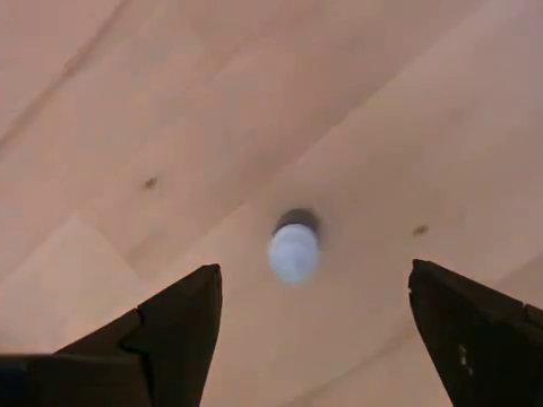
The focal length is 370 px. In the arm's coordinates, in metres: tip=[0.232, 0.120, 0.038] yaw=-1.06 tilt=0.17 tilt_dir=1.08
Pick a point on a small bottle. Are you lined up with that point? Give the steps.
Small bottle: at (294, 242)
Where the gripper would land: (313, 240)
Error right in the image: about -0.007 m
Error up in the image: about 0.000 m
Image right, in the arm's axes = (cos(yaw), sin(yaw)) = (cos(-1.06), sin(-1.06)) = (0.489, -0.872)
Image up, in the arm's axes = (-sin(yaw), cos(yaw)) = (0.872, 0.489)
Move = error right * image right + error up * image up = -0.007 * (0.489, -0.872) + 0.000 * (0.872, 0.489) = (-0.003, 0.006) m
Goal = tip + move = (0.232, 0.120) + (-0.003, 0.006) = (0.229, 0.126) m
Length of the move = sqrt((-0.003)^2 + 0.006^2) = 0.007 m
Lined up (within 0.02 m)? 0.007 < 0.02, so yes
